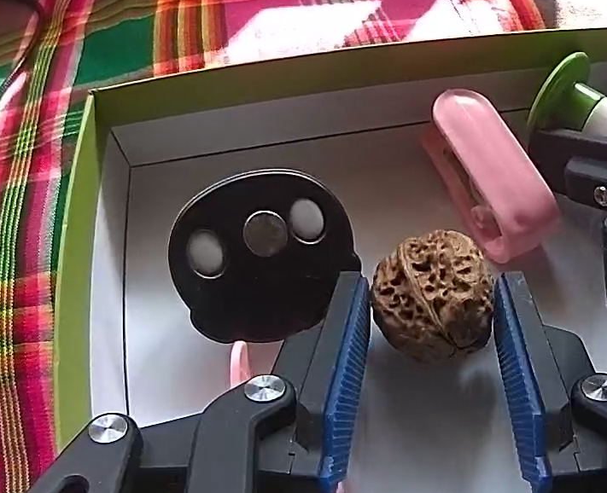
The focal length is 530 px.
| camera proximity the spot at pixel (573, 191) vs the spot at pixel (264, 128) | the spot at pixel (573, 191) |
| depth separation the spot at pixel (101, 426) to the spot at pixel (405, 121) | 7.9 centimeters |
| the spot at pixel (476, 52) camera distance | 13.7 centimeters |
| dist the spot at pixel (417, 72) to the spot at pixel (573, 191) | 5.6 centimeters |
